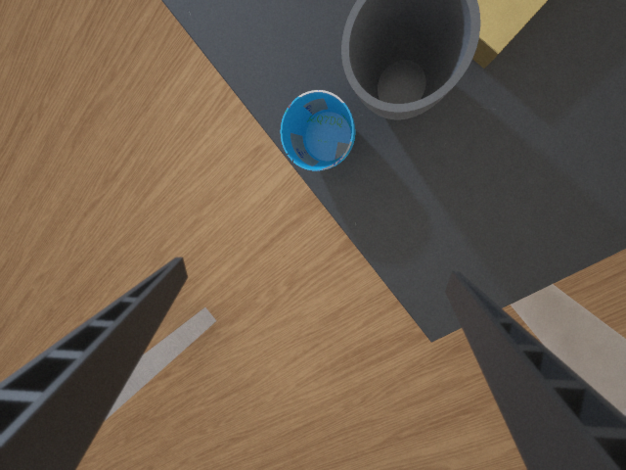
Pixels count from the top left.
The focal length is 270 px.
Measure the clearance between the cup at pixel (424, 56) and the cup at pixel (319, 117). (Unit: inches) 0.5 in.
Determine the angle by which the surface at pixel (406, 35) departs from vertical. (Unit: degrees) 10 deg.
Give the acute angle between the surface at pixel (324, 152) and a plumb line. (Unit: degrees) 90 deg.
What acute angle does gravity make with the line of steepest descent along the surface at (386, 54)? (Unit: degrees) 13 deg.
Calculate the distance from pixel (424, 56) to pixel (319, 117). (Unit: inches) 4.0 in.
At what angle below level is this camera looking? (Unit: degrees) 69 deg.
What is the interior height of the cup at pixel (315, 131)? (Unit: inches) 1.8 in.
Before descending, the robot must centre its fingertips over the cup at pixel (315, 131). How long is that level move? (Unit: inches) 3.1 in.
